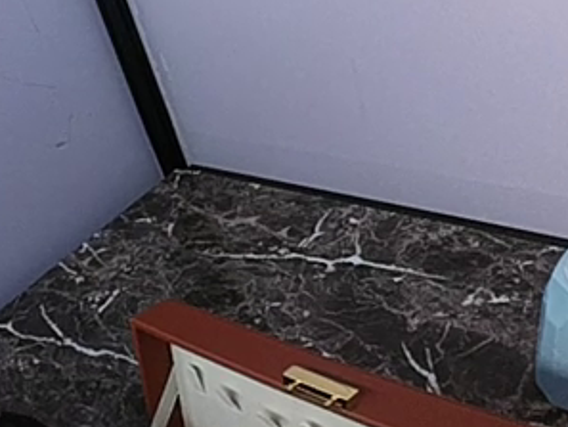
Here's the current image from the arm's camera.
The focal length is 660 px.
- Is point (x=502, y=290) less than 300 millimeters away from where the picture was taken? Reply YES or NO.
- NO
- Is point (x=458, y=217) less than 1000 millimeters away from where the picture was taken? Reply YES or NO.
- YES
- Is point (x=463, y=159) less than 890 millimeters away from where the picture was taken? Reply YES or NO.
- YES
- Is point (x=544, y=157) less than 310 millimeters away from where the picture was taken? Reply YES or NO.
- NO
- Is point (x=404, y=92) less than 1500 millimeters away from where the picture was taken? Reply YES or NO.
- YES
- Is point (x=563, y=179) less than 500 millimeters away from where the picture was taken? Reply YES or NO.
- NO
